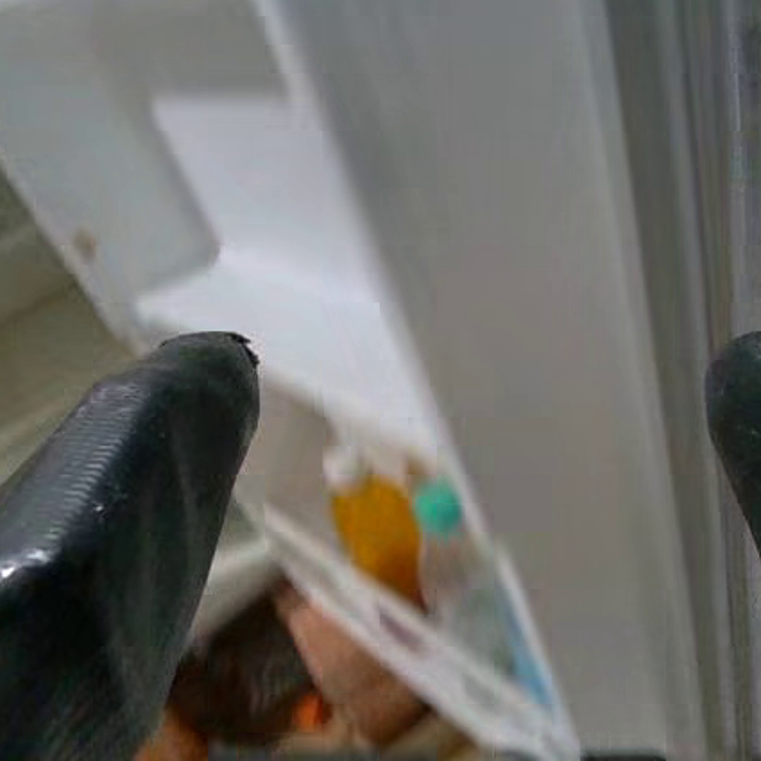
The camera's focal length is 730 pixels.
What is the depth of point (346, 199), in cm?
21.2
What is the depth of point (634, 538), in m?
0.339
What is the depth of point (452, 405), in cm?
25.8
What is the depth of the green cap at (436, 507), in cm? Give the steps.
Actual size ≈ 3.1 cm
Opposite edges: (430, 486), (445, 533)
Size in pixels = √((445 - 430)² + (533 - 486)²) = 49 px
Depth = focal length · actual size / size in pixels = 730 · 3.1 / 49 = 46.2 cm
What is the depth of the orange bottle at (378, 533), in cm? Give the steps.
Actual size ≈ 11.0 cm
Opposite edges: (352, 448), (397, 594)
Size in pixels = √((397 - 352)² + (594 - 448)²) = 153 px
Depth = focal length · actual size / size in pixels = 730 · 11.0 / 153 = 52.5 cm
